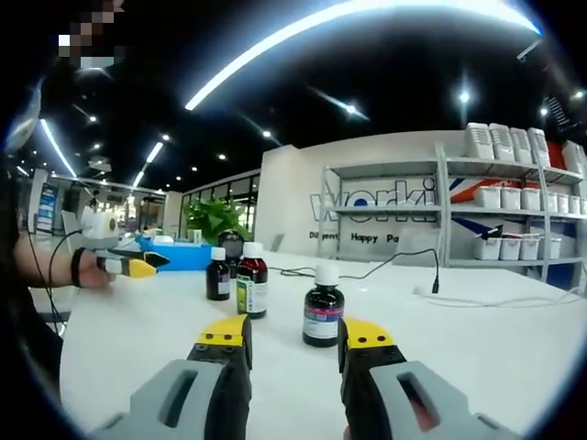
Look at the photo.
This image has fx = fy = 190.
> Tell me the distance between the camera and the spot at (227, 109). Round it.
About 253 centimeters
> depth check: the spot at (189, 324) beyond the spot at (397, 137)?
No
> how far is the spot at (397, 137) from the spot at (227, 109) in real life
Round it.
About 269 centimeters
